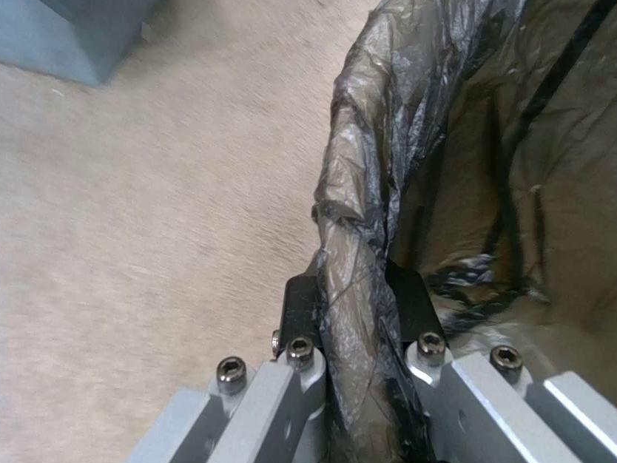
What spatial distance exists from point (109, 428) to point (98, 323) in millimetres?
85

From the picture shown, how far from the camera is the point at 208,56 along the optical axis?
532 mm

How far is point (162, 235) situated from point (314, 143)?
199mm

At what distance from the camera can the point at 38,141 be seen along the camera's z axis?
0.481 meters

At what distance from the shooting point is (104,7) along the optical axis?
479 millimetres

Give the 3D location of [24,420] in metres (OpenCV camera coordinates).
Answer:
(-0.266, 0.133, 0.343)

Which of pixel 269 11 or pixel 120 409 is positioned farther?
pixel 269 11

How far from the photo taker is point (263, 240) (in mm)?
406

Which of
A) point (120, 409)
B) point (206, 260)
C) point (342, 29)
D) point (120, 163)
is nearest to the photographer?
point (120, 409)

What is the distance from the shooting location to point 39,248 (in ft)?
1.367

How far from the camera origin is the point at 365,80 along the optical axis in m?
0.121

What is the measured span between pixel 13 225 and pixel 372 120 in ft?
1.586

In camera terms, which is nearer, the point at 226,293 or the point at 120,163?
the point at 226,293

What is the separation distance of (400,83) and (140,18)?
546 mm

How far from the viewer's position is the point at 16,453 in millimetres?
332

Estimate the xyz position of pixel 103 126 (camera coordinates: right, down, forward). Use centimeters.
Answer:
(-27.3, -10.5, 48.7)

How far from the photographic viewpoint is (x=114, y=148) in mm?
471

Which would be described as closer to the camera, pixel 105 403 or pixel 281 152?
pixel 105 403

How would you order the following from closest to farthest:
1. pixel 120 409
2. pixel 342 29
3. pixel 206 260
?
pixel 120 409 < pixel 206 260 < pixel 342 29

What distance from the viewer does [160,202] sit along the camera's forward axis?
43.3cm

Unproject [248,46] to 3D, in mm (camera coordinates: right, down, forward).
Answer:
(-89, -206, 537)

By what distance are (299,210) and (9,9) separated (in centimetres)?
40.7

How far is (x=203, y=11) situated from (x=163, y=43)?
7.6 cm
